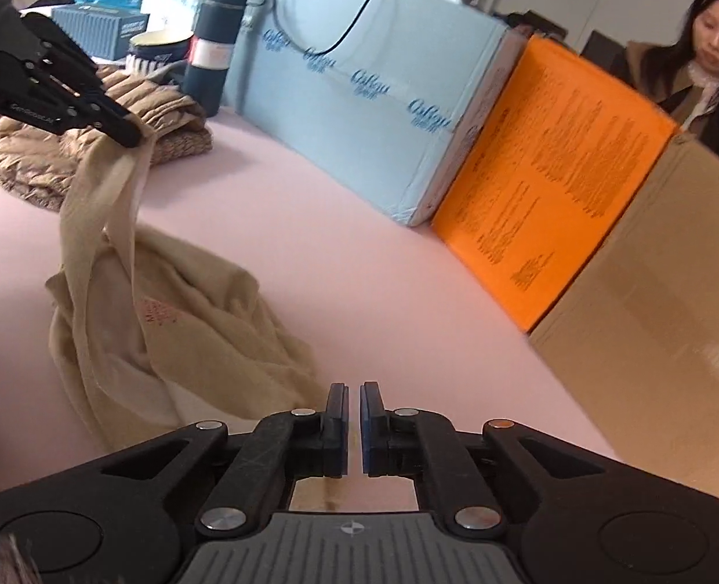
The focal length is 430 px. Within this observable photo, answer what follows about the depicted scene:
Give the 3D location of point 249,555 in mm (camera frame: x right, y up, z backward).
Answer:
(-15, -35, -49)

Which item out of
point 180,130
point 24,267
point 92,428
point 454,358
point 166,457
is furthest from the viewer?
point 180,130

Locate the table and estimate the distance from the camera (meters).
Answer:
[363, 273], 0.450 meters

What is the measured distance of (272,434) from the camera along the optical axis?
8.7 centimetres

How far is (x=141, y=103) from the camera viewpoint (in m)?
0.457

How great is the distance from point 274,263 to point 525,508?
36.9 centimetres

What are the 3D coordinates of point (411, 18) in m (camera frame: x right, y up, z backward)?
(0.062, 0.316, -0.429)

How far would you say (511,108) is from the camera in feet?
1.477

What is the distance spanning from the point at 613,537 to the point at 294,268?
38.4cm

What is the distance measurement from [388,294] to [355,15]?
0.349 m

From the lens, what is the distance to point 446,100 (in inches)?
17.75

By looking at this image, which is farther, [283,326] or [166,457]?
[283,326]

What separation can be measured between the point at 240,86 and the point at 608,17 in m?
3.891

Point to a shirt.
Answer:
[177,319]

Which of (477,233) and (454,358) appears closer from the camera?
(454,358)

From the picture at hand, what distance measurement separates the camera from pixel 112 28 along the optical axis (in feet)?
2.076

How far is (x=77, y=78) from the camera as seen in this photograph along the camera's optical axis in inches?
9.65

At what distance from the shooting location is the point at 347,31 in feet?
1.546

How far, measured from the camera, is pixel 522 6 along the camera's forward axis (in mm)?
3362
